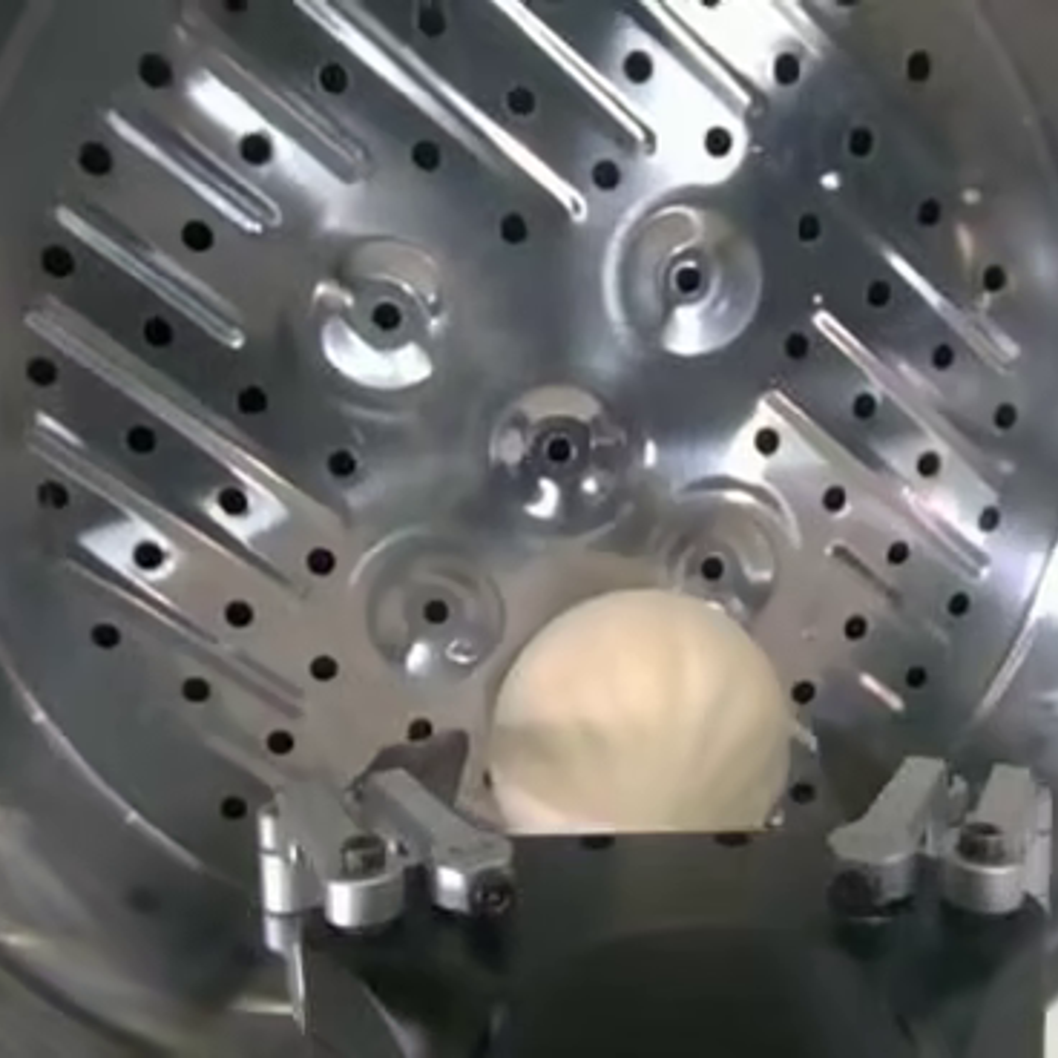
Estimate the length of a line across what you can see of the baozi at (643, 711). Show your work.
Physical size ≈ 7.9 cm
Endpoints: (493, 711), (794, 711)
Size in pixels = 794 − 493 = 301 px
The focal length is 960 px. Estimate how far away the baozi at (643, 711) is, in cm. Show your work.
Distance from the camera = focal length × physical size / size in pixels = 960 × 7.9 / 301 = 25.2 cm
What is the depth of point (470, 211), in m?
0.220
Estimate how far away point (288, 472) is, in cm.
22.7
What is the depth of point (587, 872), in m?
0.159
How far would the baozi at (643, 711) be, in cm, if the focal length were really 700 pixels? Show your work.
Distance from the camera = focal length × physical size / size in pixels = 700 × 7.9 / 301 = 18.4 cm
